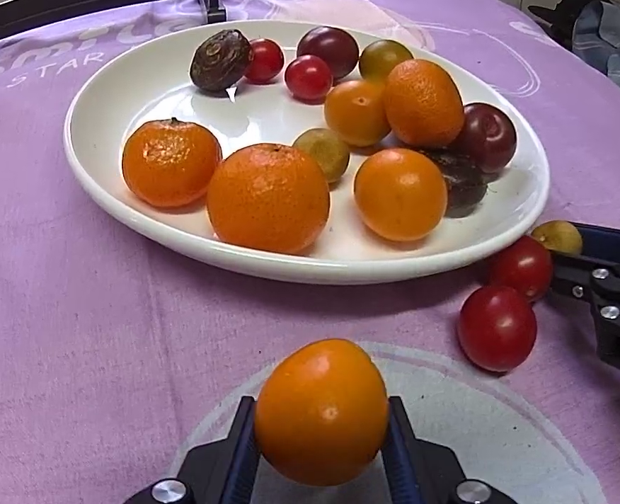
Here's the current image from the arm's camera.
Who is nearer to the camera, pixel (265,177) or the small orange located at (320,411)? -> small orange located at (320,411)
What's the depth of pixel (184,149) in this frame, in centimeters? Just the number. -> 16.6
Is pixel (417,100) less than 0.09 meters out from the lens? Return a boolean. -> False
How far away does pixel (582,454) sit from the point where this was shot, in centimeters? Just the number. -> 12.8
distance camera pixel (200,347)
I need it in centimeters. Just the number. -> 14.8
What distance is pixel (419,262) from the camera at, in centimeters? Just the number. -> 13.8
